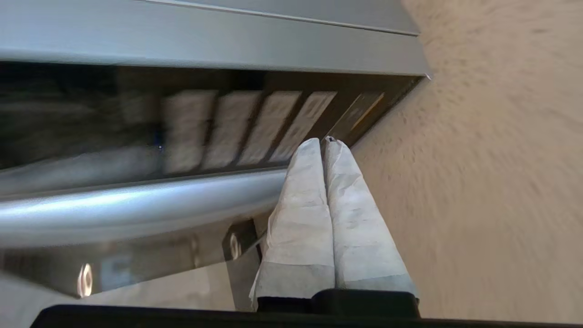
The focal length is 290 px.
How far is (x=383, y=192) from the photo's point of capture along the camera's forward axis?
0.211 metres

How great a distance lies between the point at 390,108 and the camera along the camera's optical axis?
18.2 centimetres

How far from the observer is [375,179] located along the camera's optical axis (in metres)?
0.216

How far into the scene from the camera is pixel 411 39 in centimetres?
16.5

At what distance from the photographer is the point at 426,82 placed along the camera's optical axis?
0.537 feet

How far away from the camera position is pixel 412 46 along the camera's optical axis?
16.3 centimetres

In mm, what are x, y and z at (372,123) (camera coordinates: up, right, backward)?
(27, 49, -189)

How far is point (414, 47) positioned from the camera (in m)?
0.163

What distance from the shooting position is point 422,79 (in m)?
0.163

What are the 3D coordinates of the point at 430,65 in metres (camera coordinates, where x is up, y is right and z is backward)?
(0.055, 0.073, -0.160)

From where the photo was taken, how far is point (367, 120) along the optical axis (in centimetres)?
18.4

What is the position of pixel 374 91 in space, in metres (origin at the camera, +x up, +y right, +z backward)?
(0.041, 0.043, -0.162)
